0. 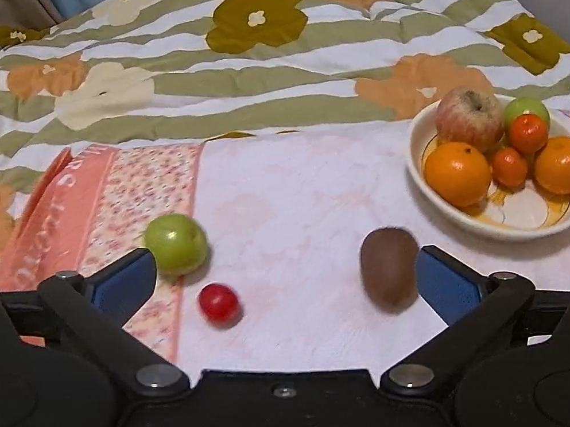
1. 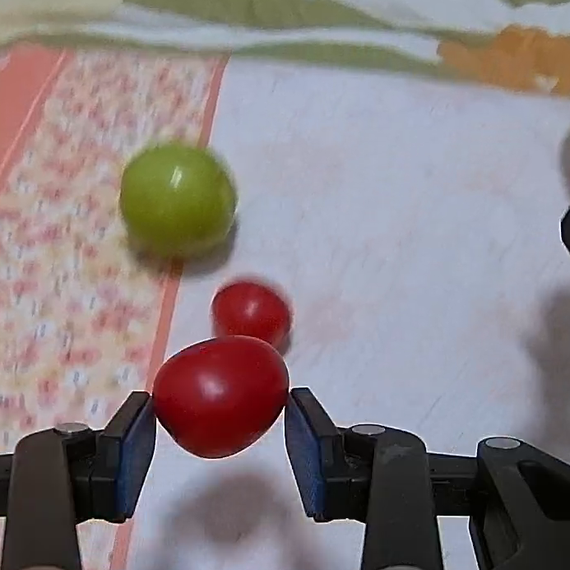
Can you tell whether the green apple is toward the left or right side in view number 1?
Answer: left
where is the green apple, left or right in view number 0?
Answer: left
